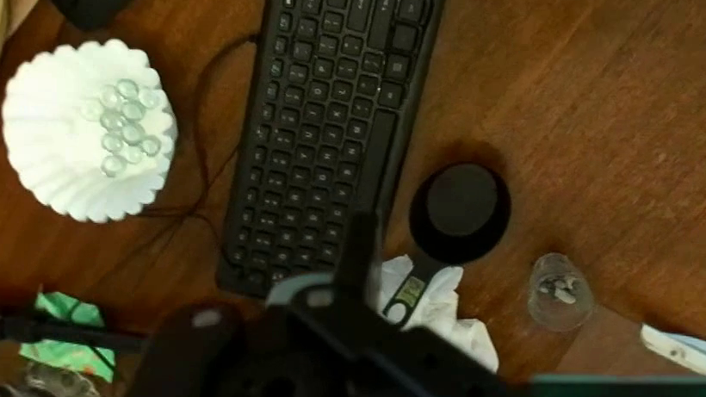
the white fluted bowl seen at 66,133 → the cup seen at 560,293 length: 0.447 m.
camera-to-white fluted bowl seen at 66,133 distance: 0.584 m.
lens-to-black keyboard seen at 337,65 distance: 0.508 m.
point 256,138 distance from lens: 0.538 m.
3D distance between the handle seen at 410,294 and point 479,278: 0.068 m.
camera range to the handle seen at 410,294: 0.536 m.
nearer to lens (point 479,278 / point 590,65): Point 590,65.
